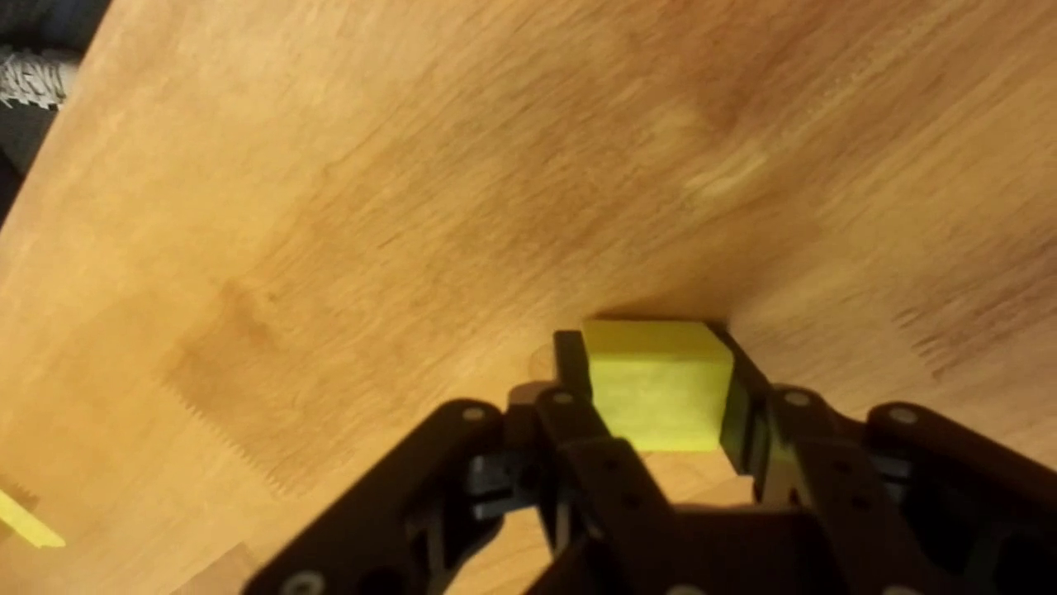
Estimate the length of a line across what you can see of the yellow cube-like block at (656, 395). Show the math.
Physical size: about 3.5 cm
Endpoints: (656, 451), (658, 320)
Size in the image = sqrt((658 - 656)^2 + (451 - 320)^2) = 131 px
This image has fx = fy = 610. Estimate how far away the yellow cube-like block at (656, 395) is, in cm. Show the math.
Distance from the camera = focal length * physical size / size in the image = 610 * 3.5 / 131 = 16.3 cm
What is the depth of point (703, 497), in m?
0.20
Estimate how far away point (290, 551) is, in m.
0.09
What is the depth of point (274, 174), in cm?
18.2
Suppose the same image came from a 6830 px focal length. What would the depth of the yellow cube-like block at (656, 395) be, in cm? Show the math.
Distance from the camera = focal length * physical size / size in the image = 6830 * 3.5 / 131 = 182.5 cm
